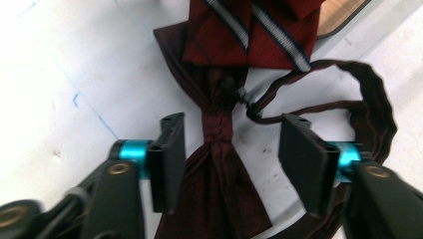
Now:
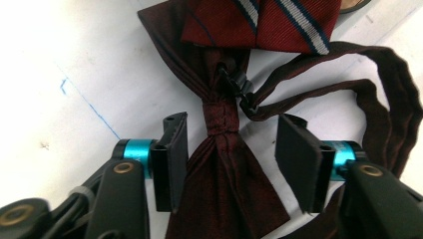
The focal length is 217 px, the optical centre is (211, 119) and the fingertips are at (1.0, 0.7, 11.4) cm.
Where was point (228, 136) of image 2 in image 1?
[222, 144]
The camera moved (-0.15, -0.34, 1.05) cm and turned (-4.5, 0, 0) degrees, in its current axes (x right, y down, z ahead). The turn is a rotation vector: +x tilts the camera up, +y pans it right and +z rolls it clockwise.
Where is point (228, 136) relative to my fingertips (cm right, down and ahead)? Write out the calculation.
In image 1: (222, 144)
Lens distortion: small
With the camera's turn undone = (222, 144) rotated by (4.5, 0, 0) degrees = (222, 127)
Disparity in y = 127 - 136 = -9 px, too small to triangulate
Estimated depth ≈ 8.9 cm
Right of the camera = (x - centre x) × depth / focal length = (228 - 211) × 8.9 / 217 = 0.7 cm
Down from the camera = (y - centre y) × depth / focal length = (136 - 119) × 8.9 / 217 = 0.7 cm
Offset = (right, down, depth) - fingertips = (0.7, 0.7, 8.9) - (1.0, 0.7, 11.4) = (-0.3, 0.0, -2.5) cm
Between the fingers? yes
